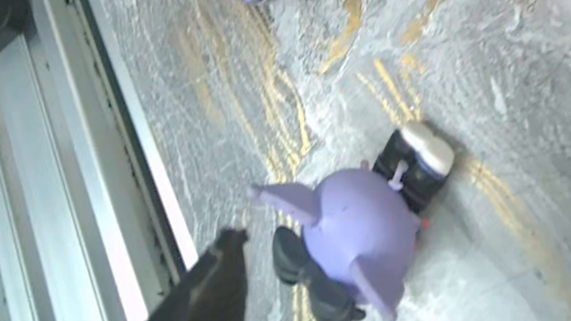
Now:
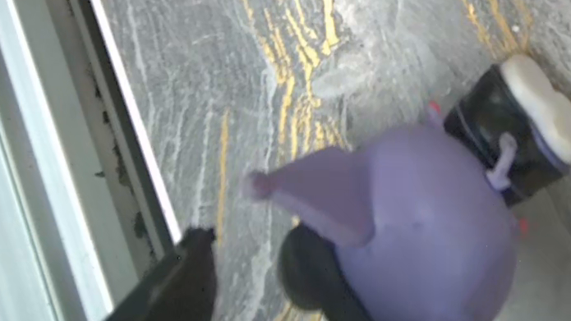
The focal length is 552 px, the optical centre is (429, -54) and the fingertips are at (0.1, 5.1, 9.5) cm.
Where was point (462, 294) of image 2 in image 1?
[373, 242]
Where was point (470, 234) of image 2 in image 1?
[378, 210]
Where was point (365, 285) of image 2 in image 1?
[319, 252]
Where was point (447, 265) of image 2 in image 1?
[364, 227]
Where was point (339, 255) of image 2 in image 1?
[306, 239]
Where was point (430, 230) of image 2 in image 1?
[353, 209]
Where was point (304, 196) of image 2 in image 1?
[278, 194]
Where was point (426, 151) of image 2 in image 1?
[352, 173]
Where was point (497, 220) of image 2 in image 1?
[397, 205]
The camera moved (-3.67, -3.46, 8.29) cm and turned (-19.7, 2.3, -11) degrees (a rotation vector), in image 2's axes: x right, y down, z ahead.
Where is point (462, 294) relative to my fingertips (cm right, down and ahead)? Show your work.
Match in image 1: (373, 242)
Lens distortion: small
Without the rotation = (373, 242) rotated by (19.7, -2.3, 11) degrees = (325, 15)
Disparity in y = 15 - 294 = -279 px
Pixels from centre = 15 - (-54) = 69 px
Depth = (focal length · move down - pixels from centre · move ahead) / disparity = (552 · (-3.46) - 69 · 8.29) / (-279) = (-1909.92 - 572.01) / (-279) = -2481.93 / (-279) = 8.9 cm
Right of the camera ≈ 0.5 cm
Down from the camera ≈ 5.2 cm
From the fingertips = (right, down, depth) - fingertips = (0.5, 5.2, 8.9) - (0.1, 5.1, 9.5) = (0.4, 0.1, -0.6) cm
Would the fingertips close on that exact spot? yes
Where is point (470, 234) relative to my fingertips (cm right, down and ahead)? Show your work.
Match in image 1: (378, 210)
Lens distortion: small
Without the rotation = (378, 210) rotated by (19.7, -2.3, 11) degrees = (333, -10)
Disparity in y = -10 - 234 = -244 px
Pixels from centre = -10 - (-54) = 44 px
Depth = (focal length · move down - pixels from centre · move ahead) / disparity = (552 · (-3.46) - 44 · 8.29) / (-244) = (-1909.92 - 364.76) / (-244) = -2274.68 / (-244) = 9.3 cm
Right of the camera ≈ 0.7 cm
Down from the camera ≈ 4.6 cm
From the fingertips = (right, down, depth) - fingertips = (0.7, 4.6, 9.3) - (0.1, 5.1, 9.5) = (0.6, -0.5, -0.2) cm
Would the fingertips close on that exact spot? yes
